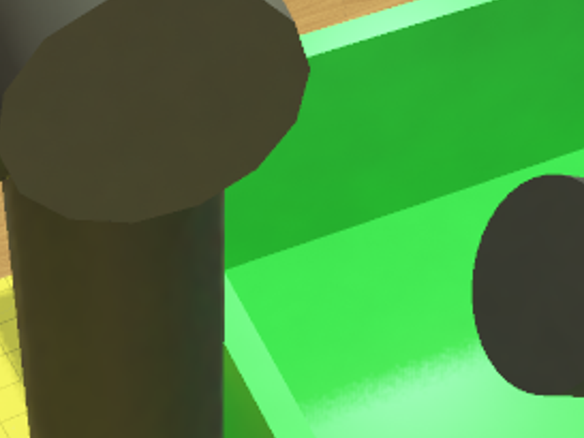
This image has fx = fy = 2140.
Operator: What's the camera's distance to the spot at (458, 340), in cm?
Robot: The spot at (458, 340) sits about 94.8cm away.
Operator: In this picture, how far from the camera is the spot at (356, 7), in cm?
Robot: The depth is 209.8cm.
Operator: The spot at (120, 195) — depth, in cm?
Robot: Estimated at 42.8cm.
